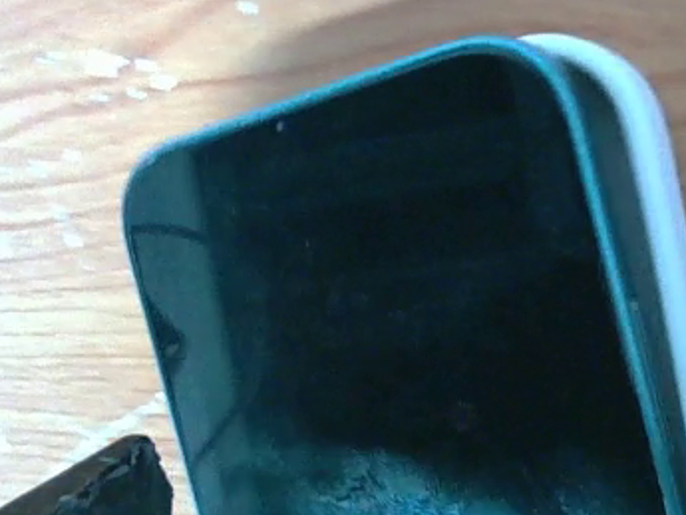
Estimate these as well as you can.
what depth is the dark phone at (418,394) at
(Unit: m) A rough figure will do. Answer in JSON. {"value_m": 0.10}
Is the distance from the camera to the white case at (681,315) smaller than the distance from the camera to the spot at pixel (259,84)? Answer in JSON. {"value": true}
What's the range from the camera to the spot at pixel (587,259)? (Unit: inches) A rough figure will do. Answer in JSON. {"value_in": 3}
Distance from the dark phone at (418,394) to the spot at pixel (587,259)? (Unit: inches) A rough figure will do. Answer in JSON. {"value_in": 1}
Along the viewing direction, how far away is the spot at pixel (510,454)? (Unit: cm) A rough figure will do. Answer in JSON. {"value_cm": 9}
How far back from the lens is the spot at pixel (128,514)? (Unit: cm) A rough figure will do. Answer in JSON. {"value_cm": 9}
